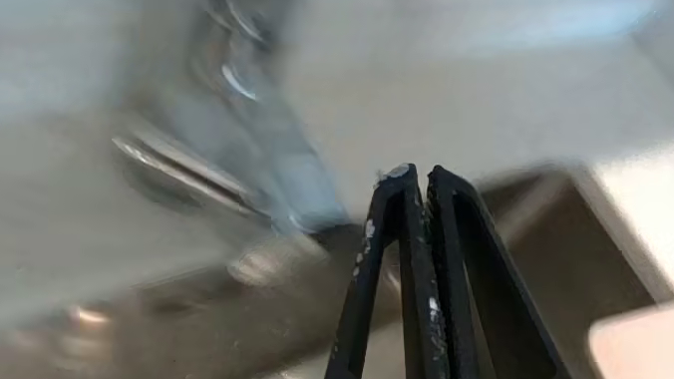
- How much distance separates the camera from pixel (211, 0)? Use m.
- 0.299 m.
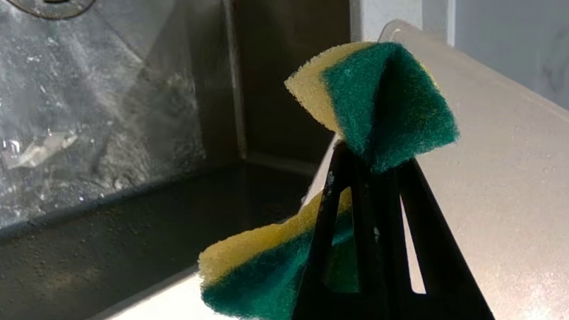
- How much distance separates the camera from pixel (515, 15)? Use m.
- 0.687 m.
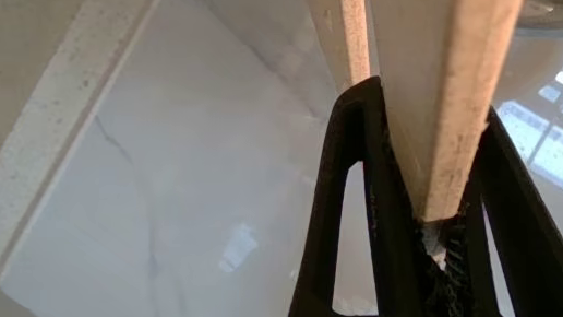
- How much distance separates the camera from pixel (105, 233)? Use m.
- 0.528 m.
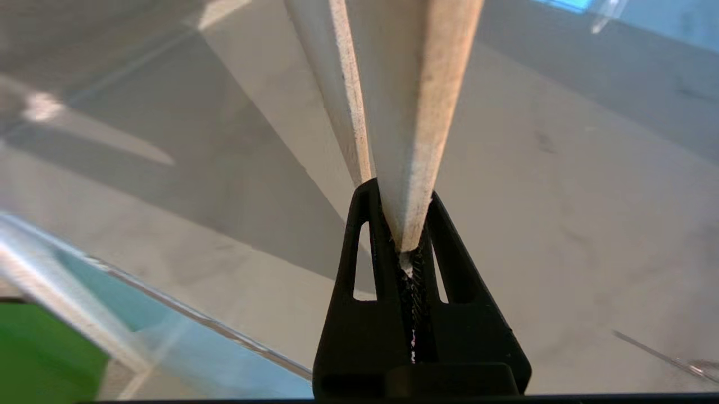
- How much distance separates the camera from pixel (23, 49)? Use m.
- 0.265 m.
